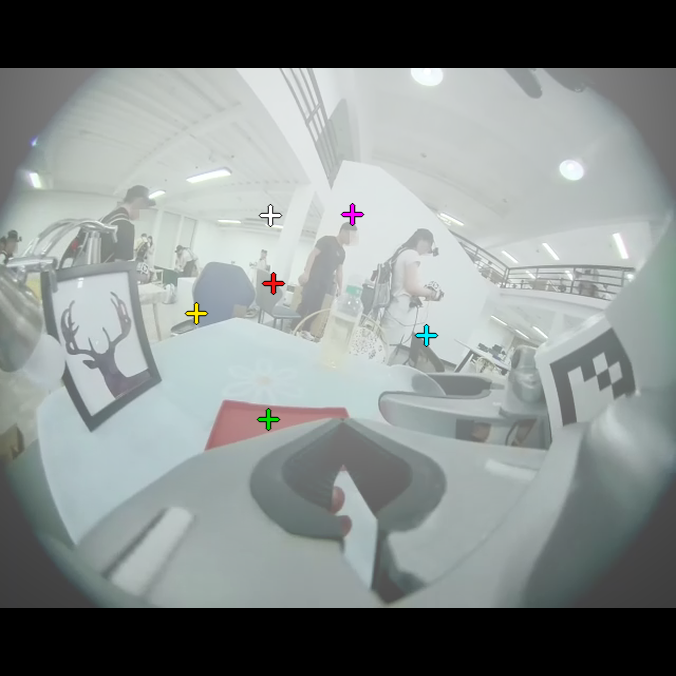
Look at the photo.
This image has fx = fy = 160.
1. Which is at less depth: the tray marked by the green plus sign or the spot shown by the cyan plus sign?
the tray marked by the green plus sign
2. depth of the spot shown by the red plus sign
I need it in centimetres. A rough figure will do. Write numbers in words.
one hundred thirty-three centimetres
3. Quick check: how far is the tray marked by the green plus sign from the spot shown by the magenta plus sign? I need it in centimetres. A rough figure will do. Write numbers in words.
three hundred forty-seven centimetres
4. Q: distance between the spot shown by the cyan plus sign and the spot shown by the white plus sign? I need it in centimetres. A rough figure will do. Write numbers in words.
five hundred six centimetres
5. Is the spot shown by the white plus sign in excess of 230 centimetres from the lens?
yes
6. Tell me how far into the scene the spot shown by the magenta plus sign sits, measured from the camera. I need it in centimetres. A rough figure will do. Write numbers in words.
two hundred fifty-seven centimetres
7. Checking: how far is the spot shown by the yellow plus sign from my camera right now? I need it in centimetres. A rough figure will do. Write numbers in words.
seventy-nine centimetres
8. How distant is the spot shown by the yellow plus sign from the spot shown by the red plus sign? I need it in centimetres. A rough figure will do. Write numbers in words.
seventy centimetres
